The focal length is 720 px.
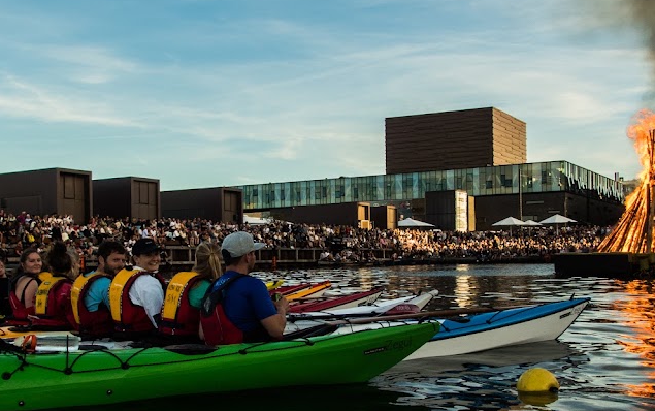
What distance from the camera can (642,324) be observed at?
45.6 feet

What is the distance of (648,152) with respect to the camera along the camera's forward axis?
105 ft

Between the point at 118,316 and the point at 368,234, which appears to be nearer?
the point at 118,316

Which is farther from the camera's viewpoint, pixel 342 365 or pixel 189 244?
pixel 189 244

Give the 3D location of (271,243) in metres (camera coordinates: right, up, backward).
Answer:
(-3.95, -2.68, -50.96)

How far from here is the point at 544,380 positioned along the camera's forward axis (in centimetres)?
776

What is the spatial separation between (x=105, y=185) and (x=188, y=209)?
314 inches

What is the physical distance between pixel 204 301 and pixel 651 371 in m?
5.56

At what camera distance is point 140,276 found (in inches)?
331

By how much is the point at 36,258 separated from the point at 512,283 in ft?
72.9

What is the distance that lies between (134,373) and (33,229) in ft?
108

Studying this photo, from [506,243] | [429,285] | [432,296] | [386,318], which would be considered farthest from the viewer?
[506,243]

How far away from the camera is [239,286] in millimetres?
7422

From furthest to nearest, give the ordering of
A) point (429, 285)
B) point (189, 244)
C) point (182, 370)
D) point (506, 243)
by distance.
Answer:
point (506, 243) > point (189, 244) > point (429, 285) > point (182, 370)

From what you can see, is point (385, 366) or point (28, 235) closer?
point (385, 366)

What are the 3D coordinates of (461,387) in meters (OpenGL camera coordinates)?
(1.51, -2.06, -8.15)

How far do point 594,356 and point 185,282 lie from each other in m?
5.90

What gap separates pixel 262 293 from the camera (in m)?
7.51

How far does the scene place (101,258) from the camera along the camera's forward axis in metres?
9.33

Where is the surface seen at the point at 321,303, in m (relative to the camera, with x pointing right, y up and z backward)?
(-0.12, -1.83, -13.52)

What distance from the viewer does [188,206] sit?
2252 inches

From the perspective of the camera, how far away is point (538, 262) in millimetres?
53664

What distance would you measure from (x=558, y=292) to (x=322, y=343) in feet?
55.8
